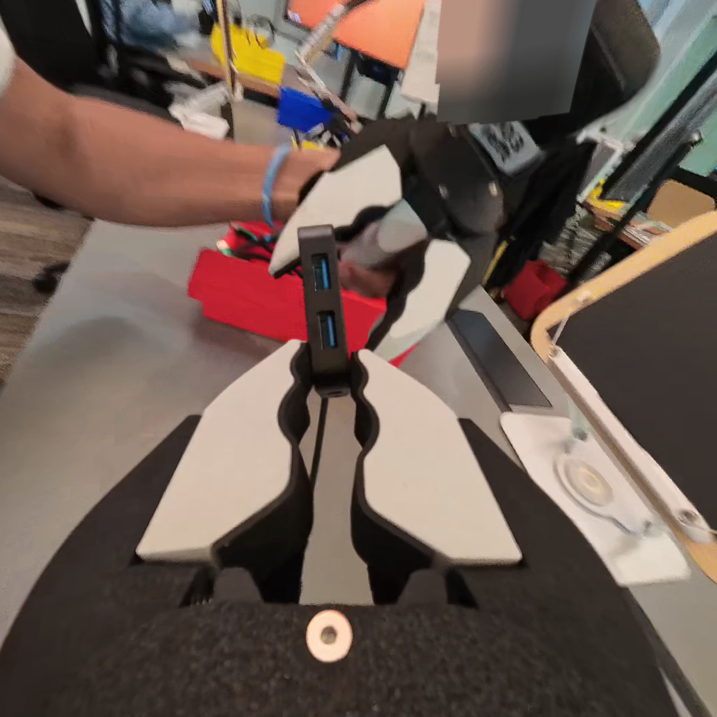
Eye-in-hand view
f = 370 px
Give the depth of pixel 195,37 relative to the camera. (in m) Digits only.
1.84

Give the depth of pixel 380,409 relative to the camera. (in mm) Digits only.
96

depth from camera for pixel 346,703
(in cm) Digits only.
4

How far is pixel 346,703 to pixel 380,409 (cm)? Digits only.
6

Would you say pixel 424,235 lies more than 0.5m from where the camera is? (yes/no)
no

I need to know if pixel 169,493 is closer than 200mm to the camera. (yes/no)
yes

